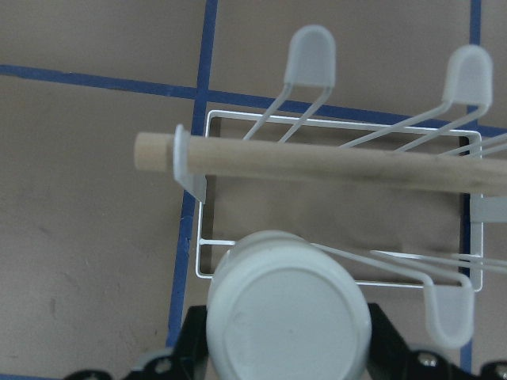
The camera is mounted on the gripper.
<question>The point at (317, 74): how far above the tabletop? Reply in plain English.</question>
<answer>Its height is 15.7 cm.</answer>
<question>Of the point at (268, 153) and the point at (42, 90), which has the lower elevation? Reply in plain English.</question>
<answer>It's the point at (42, 90).</answer>
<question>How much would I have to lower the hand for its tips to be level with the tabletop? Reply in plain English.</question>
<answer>I'd estimate 13.4 cm.</answer>
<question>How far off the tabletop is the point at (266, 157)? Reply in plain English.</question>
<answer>Its height is 17.2 cm.</answer>
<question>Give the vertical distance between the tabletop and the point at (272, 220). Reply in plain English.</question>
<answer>It's 0.0 cm up.</answer>
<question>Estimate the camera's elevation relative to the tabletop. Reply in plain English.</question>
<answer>The camera is at 29.8 cm.</answer>
